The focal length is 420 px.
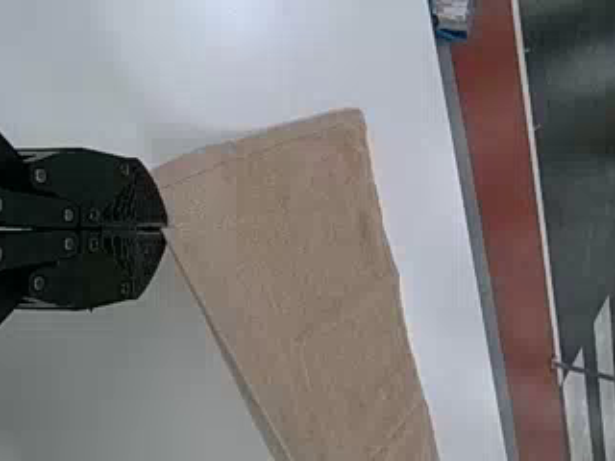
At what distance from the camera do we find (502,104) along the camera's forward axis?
2511 mm

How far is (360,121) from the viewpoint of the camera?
1.476 ft

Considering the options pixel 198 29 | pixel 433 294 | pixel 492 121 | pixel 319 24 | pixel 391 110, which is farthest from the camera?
pixel 492 121

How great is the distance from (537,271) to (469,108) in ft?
4.689

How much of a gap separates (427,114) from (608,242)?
4817mm

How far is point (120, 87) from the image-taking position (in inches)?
11.14

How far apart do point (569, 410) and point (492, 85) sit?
9.705 feet

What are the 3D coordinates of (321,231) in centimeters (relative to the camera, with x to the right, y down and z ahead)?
(1.4, 0.1, 41.4)

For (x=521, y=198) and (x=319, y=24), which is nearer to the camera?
(x=319, y=24)

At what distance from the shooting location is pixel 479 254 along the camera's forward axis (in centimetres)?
234.9

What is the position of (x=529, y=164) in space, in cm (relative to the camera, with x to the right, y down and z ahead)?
(150.7, -45.1, 281.6)

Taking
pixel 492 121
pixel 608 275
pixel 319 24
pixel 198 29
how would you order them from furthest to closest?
1. pixel 608 275
2. pixel 492 121
3. pixel 319 24
4. pixel 198 29

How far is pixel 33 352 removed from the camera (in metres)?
0.258

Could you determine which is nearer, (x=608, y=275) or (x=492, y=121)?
(x=492, y=121)

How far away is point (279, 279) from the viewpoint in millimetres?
380

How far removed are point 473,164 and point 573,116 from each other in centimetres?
183.1

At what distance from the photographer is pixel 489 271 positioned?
245.1cm

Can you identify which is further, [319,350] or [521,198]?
[521,198]

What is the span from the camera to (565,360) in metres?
3.501

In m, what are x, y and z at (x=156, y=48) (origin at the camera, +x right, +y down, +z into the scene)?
(-0.109, -0.132, 0.299)

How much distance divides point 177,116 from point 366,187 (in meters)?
0.222

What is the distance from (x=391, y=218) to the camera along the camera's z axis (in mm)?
499

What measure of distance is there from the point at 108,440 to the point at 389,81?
44.3 centimetres
